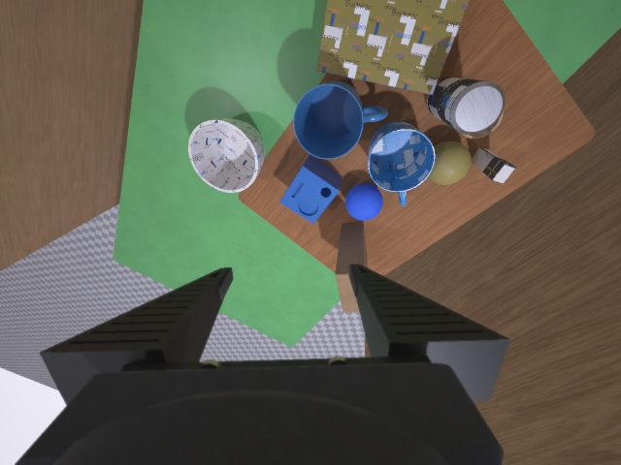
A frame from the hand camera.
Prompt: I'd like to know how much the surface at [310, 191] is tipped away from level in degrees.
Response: 0°

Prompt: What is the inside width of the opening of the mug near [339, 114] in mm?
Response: 87 mm

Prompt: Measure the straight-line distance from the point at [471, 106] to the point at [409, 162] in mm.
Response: 168 mm

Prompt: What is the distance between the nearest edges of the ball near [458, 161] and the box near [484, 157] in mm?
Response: 14 mm

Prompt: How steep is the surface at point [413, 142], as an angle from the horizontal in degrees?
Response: 0°

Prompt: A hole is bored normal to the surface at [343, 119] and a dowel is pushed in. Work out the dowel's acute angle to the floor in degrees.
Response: 90°

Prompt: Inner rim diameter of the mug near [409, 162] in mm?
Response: 89 mm

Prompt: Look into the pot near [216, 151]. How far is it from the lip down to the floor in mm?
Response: 71 mm

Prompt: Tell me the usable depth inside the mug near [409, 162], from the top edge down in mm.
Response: 79 mm

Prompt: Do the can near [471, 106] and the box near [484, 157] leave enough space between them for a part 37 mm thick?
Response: Yes

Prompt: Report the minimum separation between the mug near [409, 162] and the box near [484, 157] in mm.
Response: 81 mm

